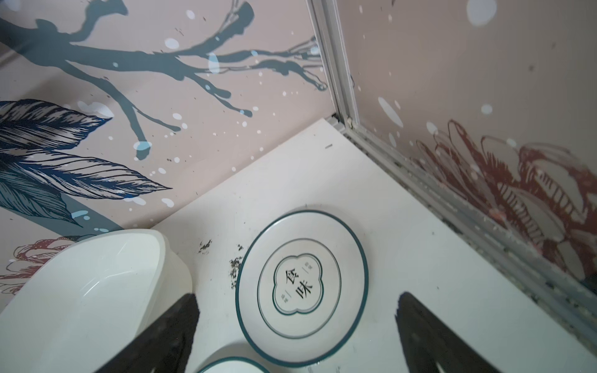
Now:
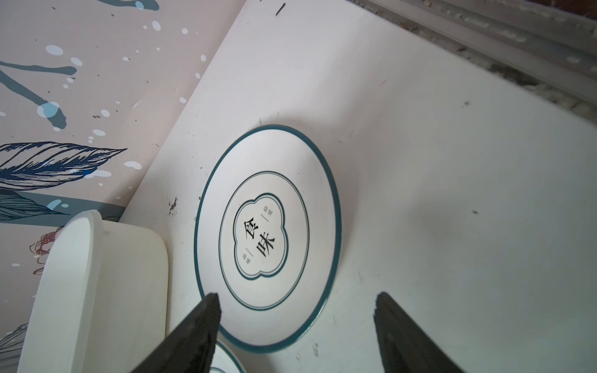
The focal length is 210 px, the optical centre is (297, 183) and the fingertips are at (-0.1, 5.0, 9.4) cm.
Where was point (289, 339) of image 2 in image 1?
[315, 360]
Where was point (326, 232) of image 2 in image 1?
[354, 289]
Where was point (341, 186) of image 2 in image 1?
[369, 262]
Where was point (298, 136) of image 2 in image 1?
[341, 224]
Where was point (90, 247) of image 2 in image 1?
[160, 263]
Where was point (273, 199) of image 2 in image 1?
[314, 258]
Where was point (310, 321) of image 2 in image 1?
[335, 349]
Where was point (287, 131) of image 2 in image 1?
[333, 218]
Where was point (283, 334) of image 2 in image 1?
[309, 356]
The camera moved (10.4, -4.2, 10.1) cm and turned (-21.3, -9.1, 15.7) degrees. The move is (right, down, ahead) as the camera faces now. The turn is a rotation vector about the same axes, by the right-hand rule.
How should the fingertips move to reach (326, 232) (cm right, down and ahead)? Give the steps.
In image 1: (354, 289)
Lens distortion: small
Without the rotation = (354, 289) rotated by (21.3, 9.1, -15.7) degrees = (400, 185)
Shift in x = 400 - 326 = 74 px
Pixels from centre = 400 - 297 = 103 px
Depth = (focal length * move right - pixels from centre * move ahead) / shift = (210 * 10.4 - 103 * 10.1) / 74 = (2184 - 1040.3) / 74 = 1143.7 / 74 = 15.5 cm
Right of the camera ~ 2.1 cm
Down from the camera ~ 3.4 cm
Offset = (right, down, depth) - fingertips = (2.1, 3.4, 15.5) - (-0.1, 5.0, 9.4) = (2.2, -1.6, 6.1) cm
Would the fingertips close on that exact spot? no
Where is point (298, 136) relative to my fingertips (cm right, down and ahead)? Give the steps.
In image 1: (341, 224)
Lens distortion: small
Without the rotation = (341, 224) rotated by (21.3, 9.1, -15.7) degrees = (377, 127)
Shift in x = 377 - 298 = 79 px
Pixels from centre = 377 - 297 = 80 px
Depth = (focal length * move right - pixels from centre * move ahead) / shift = (210 * 10.4 - 80 * 10.1) / 79 = (2184 - 808) / 79 = 1376 / 79 = 17.4 cm
Right of the camera ~ 0.1 cm
Down from the camera ~ -3.6 cm
Offset = (right, down, depth) - fingertips = (0.1, -3.6, 17.4) - (-0.1, 5.0, 9.4) = (0.2, -8.6, 8.0) cm
Would the fingertips close on that exact spot? no
